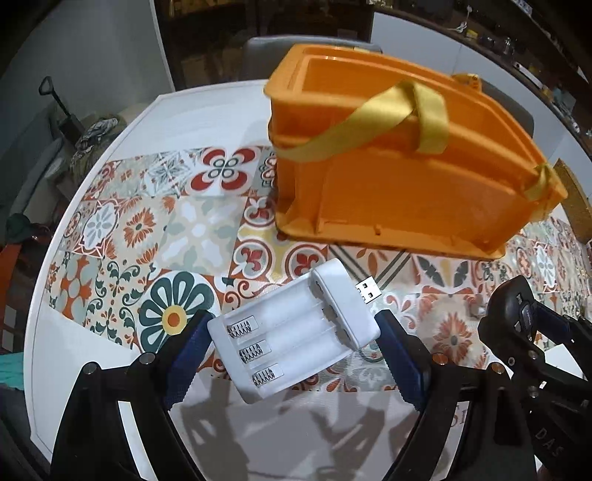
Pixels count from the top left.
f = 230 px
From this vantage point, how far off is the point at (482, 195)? 13.6cm.
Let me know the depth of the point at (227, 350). 10.2cm.
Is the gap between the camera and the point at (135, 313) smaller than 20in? Yes.
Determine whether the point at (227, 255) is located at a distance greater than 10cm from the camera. Yes.
